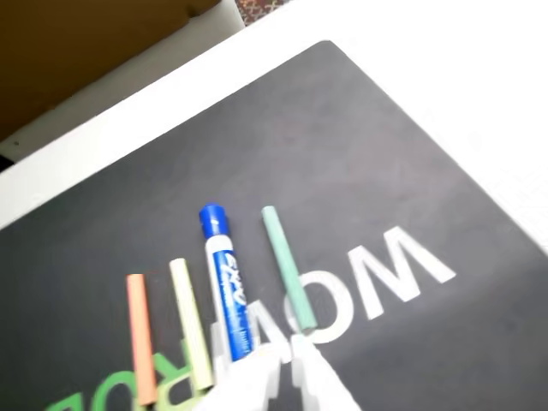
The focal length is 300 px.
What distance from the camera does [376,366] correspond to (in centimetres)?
15.2

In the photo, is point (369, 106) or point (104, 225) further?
point (104, 225)

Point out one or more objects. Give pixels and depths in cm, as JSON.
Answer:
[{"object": "green stick", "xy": [287, 267], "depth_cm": 17.8}, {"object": "marker", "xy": [226, 287], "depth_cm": 17.4}]

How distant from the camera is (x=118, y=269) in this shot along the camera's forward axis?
0.726 ft

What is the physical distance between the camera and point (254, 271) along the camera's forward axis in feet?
0.628

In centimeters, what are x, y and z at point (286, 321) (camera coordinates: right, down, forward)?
(0.8, 6.5, 17.3)

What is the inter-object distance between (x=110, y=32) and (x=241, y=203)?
11.46 inches

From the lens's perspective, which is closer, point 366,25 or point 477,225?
point 477,225

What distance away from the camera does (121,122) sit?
29.3cm

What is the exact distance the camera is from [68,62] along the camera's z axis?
1.155 feet

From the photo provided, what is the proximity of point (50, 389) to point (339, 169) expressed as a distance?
0.244 meters

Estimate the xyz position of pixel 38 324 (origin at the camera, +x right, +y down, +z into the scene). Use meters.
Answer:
(-0.173, 0.085, 0.220)

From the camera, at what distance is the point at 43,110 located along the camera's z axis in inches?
15.09

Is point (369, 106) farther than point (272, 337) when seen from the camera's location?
Yes

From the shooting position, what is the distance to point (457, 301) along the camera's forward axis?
0.505 ft

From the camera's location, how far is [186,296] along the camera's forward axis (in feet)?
0.618

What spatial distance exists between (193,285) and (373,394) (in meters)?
0.122

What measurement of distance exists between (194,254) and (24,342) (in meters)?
0.145
